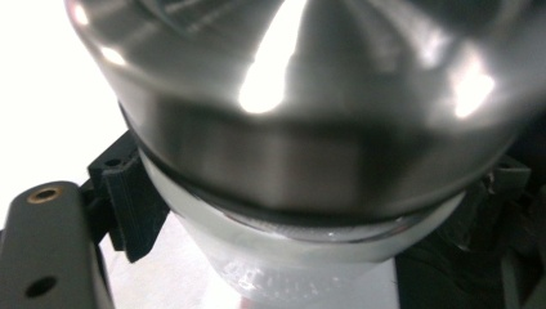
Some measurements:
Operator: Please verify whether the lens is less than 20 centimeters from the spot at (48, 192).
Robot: yep
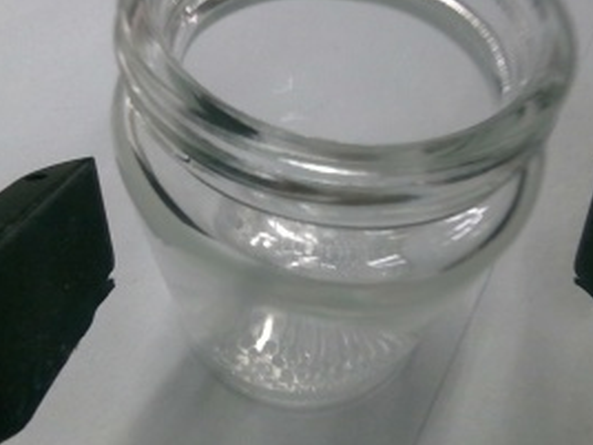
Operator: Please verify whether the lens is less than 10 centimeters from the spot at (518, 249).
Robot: nope
